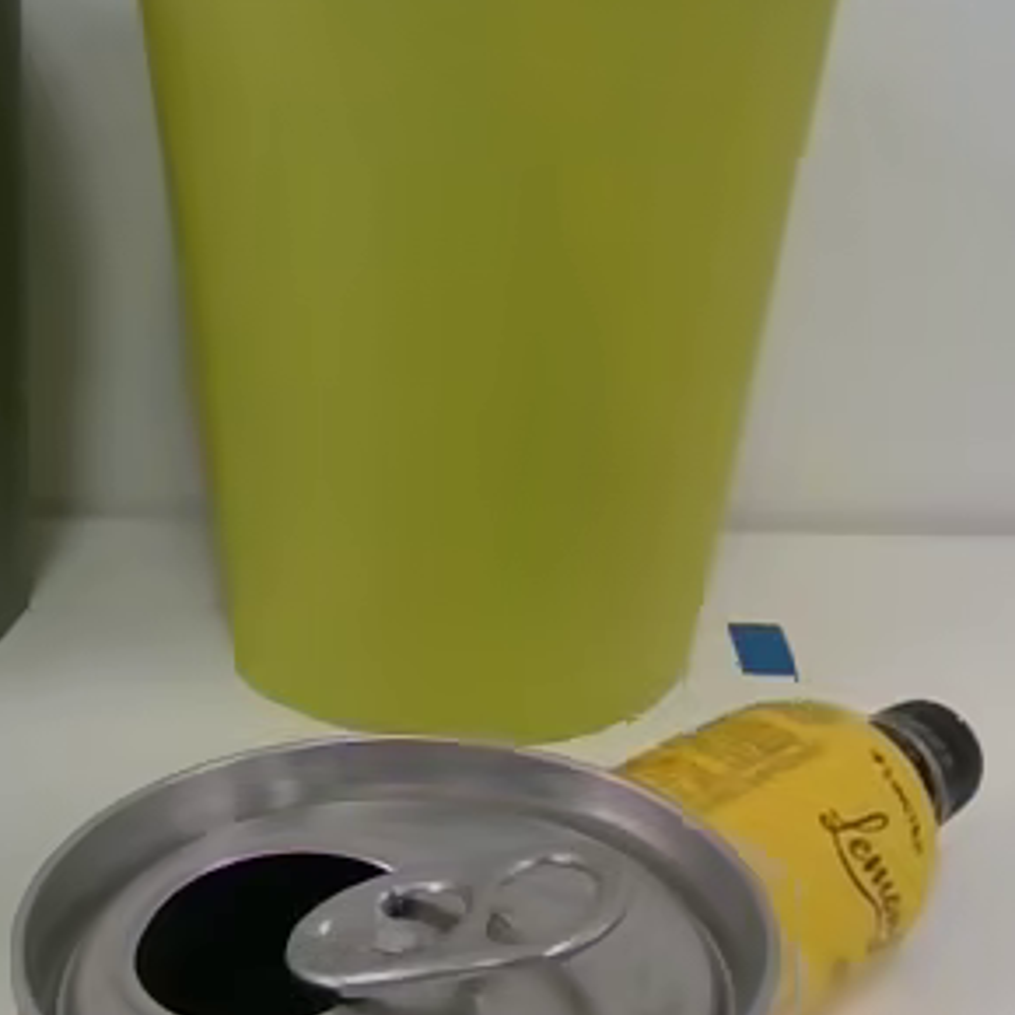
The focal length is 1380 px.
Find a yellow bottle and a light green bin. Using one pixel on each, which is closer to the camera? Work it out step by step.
Yellow bottle: at (848, 834), depth ≈ 28.0 cm
Light green bin: at (474, 281), depth ≈ 33.4 cm
Compare the depths: 28.0 < 33.4
Closer to the camera: yellow bottle
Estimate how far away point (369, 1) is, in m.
0.300
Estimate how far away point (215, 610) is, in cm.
49.0
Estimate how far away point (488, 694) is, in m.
0.405
